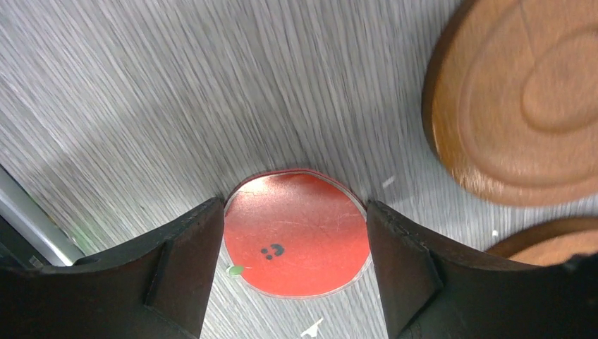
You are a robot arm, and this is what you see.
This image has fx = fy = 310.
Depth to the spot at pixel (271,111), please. 0.13 m
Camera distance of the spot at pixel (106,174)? 0.14 m
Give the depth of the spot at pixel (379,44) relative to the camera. 0.11 m
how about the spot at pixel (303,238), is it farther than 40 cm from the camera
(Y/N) N
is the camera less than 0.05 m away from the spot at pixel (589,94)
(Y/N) N
